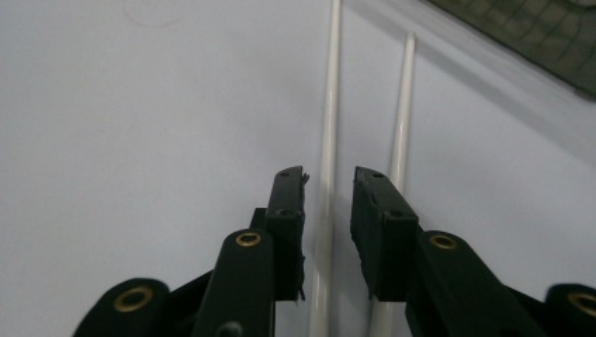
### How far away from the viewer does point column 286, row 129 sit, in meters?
0.136m

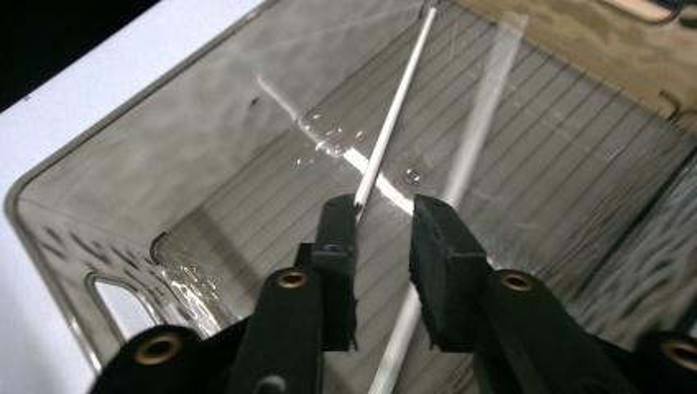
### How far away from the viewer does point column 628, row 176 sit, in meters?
0.174m

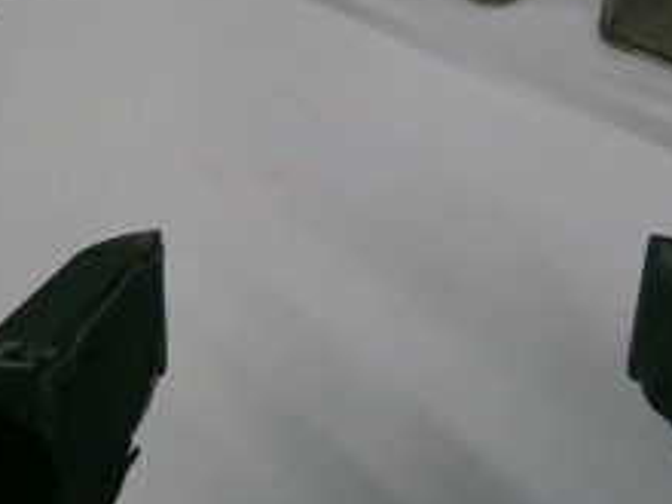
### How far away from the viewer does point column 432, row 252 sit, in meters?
0.170m

